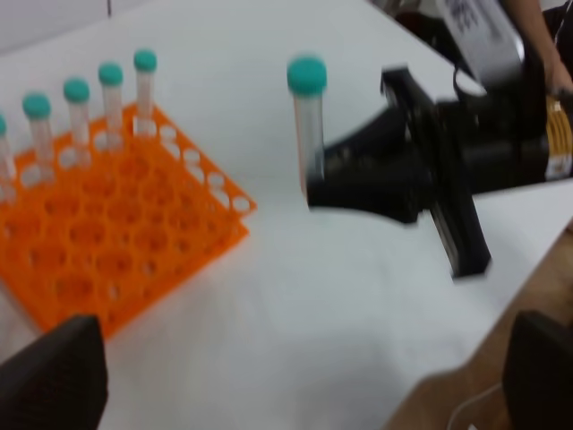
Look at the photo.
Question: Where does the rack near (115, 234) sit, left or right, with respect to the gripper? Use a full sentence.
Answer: With respect to the fingers, the rack near (115, 234) is located on the left.

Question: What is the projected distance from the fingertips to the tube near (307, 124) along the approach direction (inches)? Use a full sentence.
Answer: The axial distance from the jaws to the tube near (307, 124) is 7.4 in.

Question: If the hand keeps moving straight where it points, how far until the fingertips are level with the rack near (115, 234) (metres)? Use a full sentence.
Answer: The forward offset of the rack near (115, 234) from the gripper's fingertips along the gripper's pointing direction is 0.326 m.

